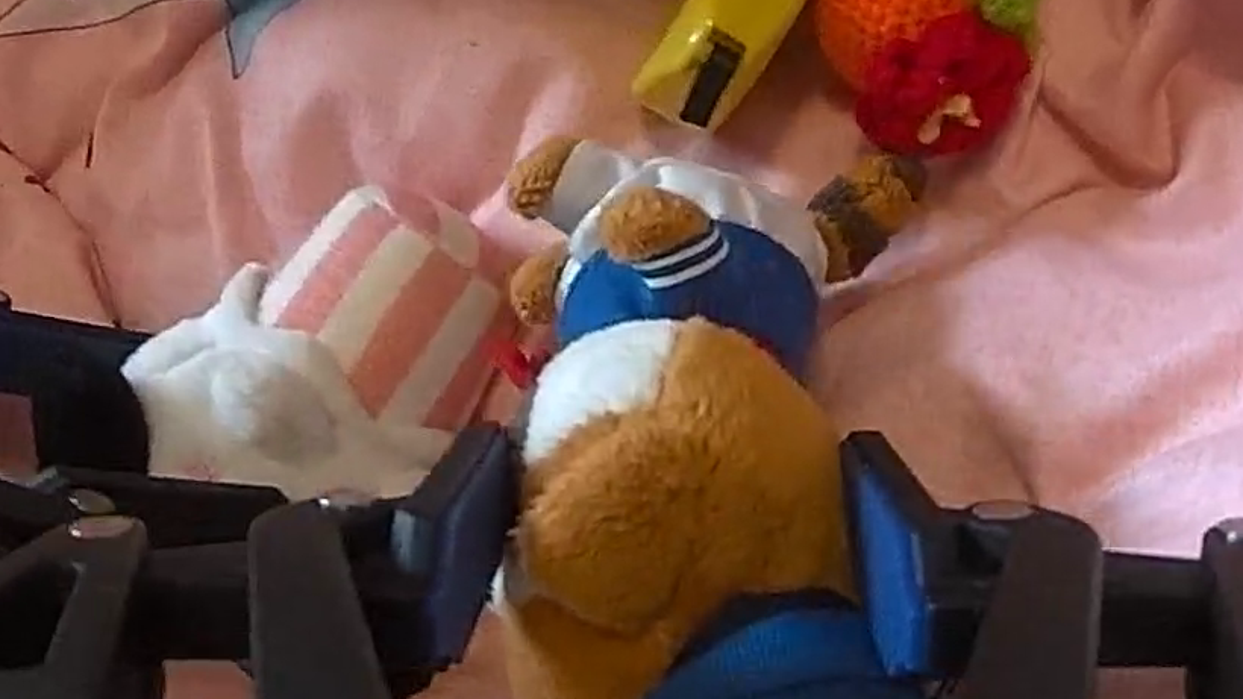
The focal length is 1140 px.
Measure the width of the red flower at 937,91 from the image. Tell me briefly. 2.9 cm
